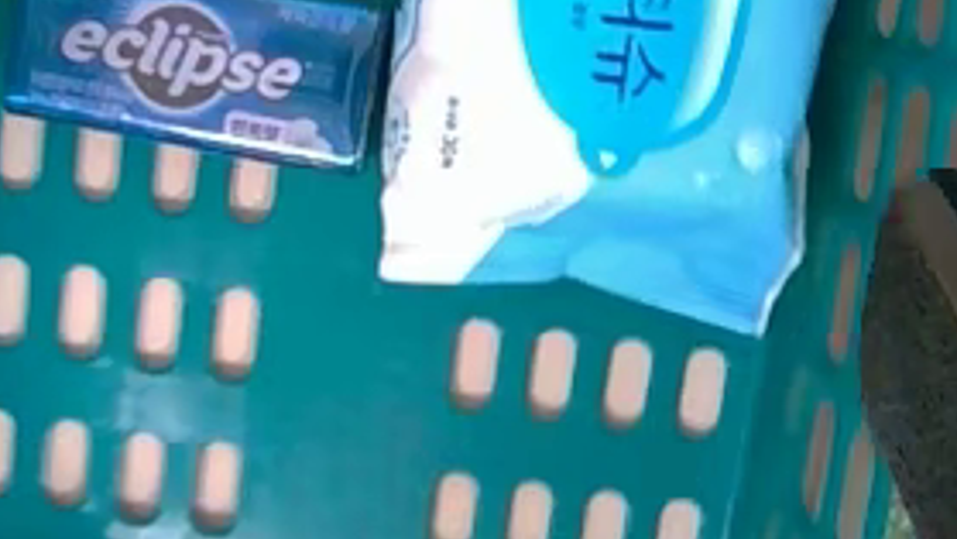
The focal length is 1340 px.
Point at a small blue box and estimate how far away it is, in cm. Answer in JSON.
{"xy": [128, 42], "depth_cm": 28.1}
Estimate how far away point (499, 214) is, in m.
0.268
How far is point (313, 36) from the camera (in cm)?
28.0
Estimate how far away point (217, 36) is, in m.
0.280
